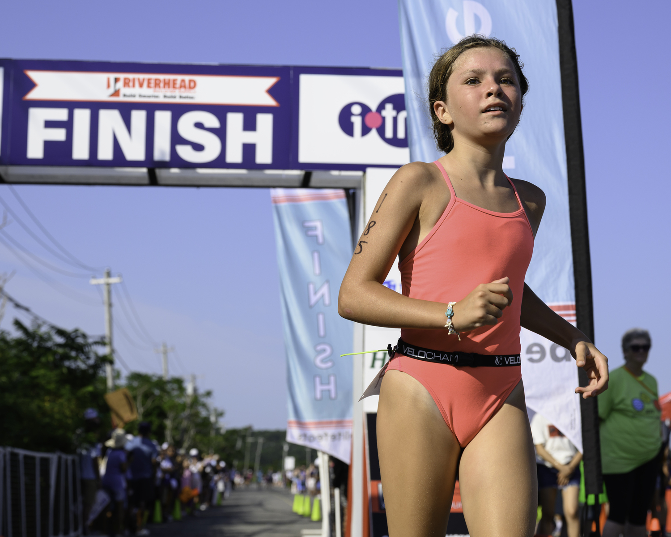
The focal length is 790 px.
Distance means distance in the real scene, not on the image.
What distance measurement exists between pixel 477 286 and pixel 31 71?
547cm

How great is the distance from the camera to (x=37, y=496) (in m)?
9.32

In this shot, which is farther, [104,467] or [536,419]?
[104,467]

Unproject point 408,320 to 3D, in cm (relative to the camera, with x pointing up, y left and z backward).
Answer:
(-13, -18, -192)

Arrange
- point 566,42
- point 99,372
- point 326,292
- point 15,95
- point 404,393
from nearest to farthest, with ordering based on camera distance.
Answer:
point 404,393 < point 566,42 < point 15,95 < point 326,292 < point 99,372

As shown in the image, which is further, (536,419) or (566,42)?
(536,419)

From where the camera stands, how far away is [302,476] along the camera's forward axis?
145 feet

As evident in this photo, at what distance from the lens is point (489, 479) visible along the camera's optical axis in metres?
1.91

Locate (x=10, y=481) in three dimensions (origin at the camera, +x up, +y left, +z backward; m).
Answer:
(-2.18, 3.33, -8.10)

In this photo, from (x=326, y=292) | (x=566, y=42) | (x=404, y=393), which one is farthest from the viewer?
(x=326, y=292)

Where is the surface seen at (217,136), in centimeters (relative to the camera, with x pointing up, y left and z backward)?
(108, 96, -644)

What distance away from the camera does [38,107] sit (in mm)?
6273

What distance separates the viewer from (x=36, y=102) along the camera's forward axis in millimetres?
6273

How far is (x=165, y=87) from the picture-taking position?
641cm

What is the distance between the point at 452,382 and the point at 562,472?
5.44 metres

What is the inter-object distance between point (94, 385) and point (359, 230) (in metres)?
13.5

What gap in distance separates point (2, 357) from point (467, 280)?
50.2ft

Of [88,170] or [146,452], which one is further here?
[146,452]

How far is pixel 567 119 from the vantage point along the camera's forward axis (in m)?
4.18

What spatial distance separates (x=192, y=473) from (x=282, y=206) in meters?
18.3

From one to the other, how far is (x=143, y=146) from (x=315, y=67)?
1556 mm

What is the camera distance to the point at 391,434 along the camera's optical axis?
2.01 meters

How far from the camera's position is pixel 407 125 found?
4.66 metres
